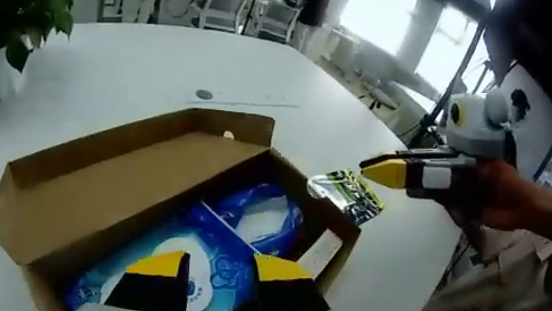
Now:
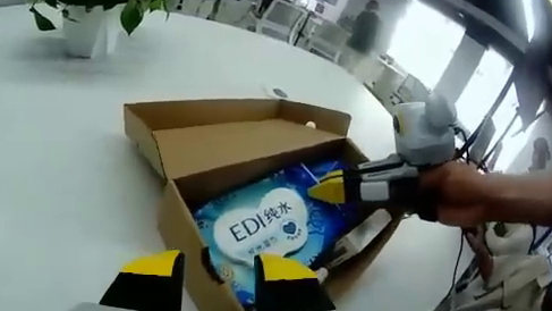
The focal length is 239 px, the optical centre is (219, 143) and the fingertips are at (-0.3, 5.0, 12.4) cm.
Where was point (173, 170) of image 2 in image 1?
[28, 253]
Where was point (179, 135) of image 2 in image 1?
[62, 187]
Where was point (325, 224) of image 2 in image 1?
[236, 274]
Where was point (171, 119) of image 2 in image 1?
[62, 164]
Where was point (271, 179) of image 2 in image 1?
[166, 226]
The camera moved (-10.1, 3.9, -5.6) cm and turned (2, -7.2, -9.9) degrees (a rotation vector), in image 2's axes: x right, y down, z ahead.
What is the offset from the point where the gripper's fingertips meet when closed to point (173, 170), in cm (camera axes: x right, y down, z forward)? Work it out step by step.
In image 1: (28, 253)
Lens distortion: too large to triangulate
Estimated depth: about 19.7 cm
Right of the camera = (x - centre x) * depth / focal length = (173 - 219) * 19.7 / 239 = -3.8 cm
Down from the camera = (y - centre y) * depth / focal length = (170 - 143) * 19.7 / 239 = 2.2 cm
From the fingertips = (right, down, depth) - fingertips = (-3.8, 2.2, 19.7) - (-0.3, 5.0, 12.4) = (-3.5, -2.8, 7.3) cm
Between the fingers? no
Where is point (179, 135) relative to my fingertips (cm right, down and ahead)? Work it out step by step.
In image 1: (62, 187)
Lens distortion: too large to triangulate
Estimated depth: about 30.1 cm
Right of the camera = (x - centre x) * depth / focal length = (179 - 219) * 30.1 / 239 = -5.0 cm
Down from the camera = (y - centre y) * depth / focal length = (135 - 143) * 30.1 / 239 = -1.0 cm
From the fingertips = (right, down, depth) - fingertips = (-5.0, -1.0, 30.1) - (-0.3, 5.0, 12.4) = (-4.7, -6.0, 17.7) cm
Between the fingers? no
